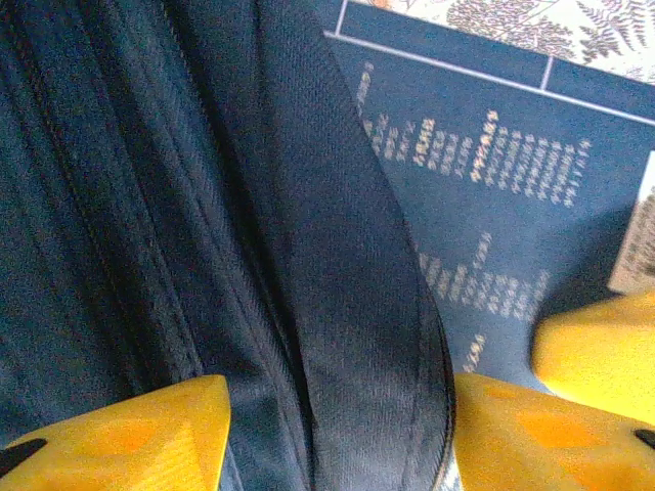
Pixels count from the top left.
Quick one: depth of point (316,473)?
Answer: 9.4 centimeters
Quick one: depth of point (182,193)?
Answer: 9.0 centimeters
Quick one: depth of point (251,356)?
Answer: 9.4 centimeters
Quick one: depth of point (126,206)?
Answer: 9.5 centimeters
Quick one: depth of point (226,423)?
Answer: 8.9 centimeters
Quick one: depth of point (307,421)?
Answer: 9.2 centimeters
